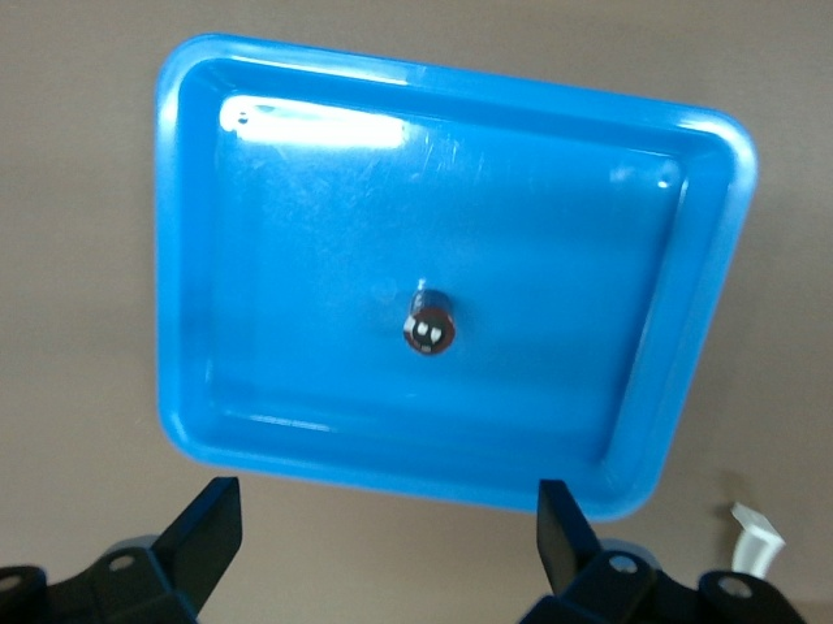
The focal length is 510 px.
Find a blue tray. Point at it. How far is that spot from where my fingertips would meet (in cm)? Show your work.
Where the fingertips would meet: pixel (389, 508), depth ≈ 16.4 cm
Blue tray: pixel (333, 185), depth ≈ 31.0 cm
Forward = object depth − fingertip depth = 31.0 − 16.4 = 14.6 cm
Right of the fingertips ≈ -4.3 cm
Down from the fingertips ≈ -14.4 cm
Straight-line distance = √(forward² + right² + down²) = √(14.6² + (-4.3)² + (-14.4)²) = 21.0 cm
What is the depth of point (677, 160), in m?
0.297
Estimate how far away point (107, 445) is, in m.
0.369
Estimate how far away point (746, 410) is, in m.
0.346
